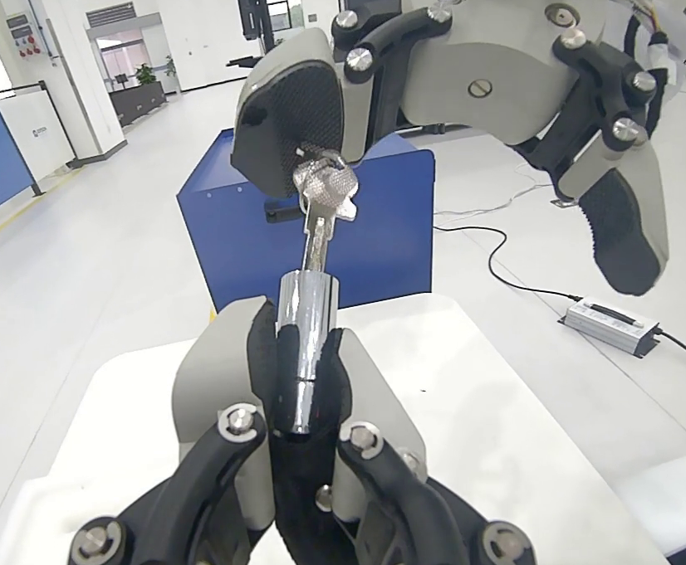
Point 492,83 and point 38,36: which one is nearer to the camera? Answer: point 492,83
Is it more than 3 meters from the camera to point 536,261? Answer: nope
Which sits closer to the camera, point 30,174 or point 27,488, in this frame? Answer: point 27,488
